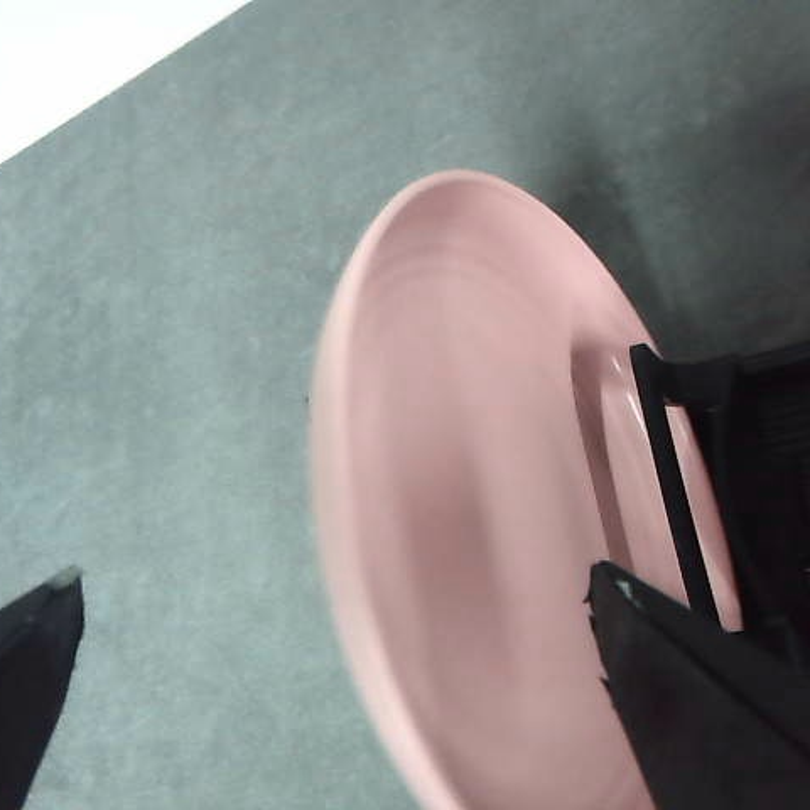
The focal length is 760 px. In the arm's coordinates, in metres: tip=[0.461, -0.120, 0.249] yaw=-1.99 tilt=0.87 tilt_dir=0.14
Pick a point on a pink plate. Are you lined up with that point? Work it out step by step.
Pink plate: at (493, 542)
Spot straight below the gripper: (576, 633)
Gap right in the image: about -0.015 m
Gap up in the image: about 0.025 m
Image right, in the arm's axes = (cos(yaw), sin(yaw)) = (cos(-1.99), sin(-1.99)) = (-0.407, -0.913)
Image up, in the arm's axes = (-sin(yaw), cos(yaw)) = (0.913, -0.407)
Move = gap right * image right + gap up * image up = -0.015 * (-0.407, -0.913) + 0.025 * (0.913, -0.407) = (0.029, 0.004) m
Target = tip + move = (0.461, -0.120) + (0.029, 0.004) = (0.490, -0.116) m
Distance to move = sqrt(0.029^2 + 0.004^2) = 0.029 m
Lined up (within 0.02 m)? 0.029 >= 0.02, so no
